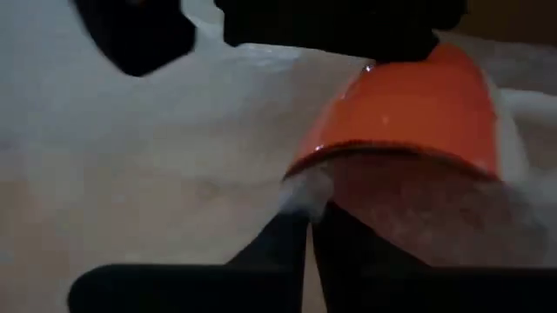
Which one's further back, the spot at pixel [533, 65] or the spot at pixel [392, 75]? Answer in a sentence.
The spot at pixel [533, 65] is deeper.
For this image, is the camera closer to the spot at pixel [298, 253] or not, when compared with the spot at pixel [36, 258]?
yep
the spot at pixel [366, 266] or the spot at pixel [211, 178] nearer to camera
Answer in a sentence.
The nearer one is the spot at pixel [366, 266].
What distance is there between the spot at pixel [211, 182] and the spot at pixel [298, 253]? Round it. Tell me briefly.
Around 15 centimeters.
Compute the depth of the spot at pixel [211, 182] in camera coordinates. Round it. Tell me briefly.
Roughly 21 centimeters from the viewpoint.
